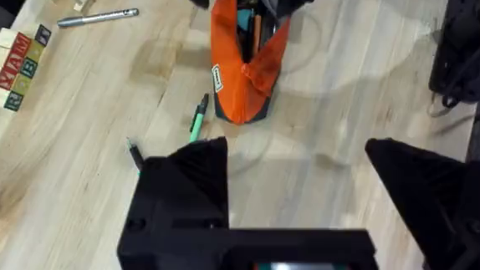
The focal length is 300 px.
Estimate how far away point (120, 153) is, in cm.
47.2
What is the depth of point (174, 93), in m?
0.49
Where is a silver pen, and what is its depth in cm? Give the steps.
Position in the image: (97, 19)
Endpoints: (57, 24), (139, 12)
Span in the image = sqrt((139 - 57)^2 + (24 - 12)^2) = 83 px
Physical span ≈ 14.5 cm
Depth = focal length * physical span / span in the image = 300 * 14.5 / 83 = 52.4 cm
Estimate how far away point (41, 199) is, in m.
0.47
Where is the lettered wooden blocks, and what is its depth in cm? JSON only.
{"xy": [20, 64], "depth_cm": 48.8}
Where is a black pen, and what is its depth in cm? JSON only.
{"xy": [135, 153], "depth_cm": 46.4}
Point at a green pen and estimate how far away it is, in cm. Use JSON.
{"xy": [199, 119], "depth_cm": 46.4}
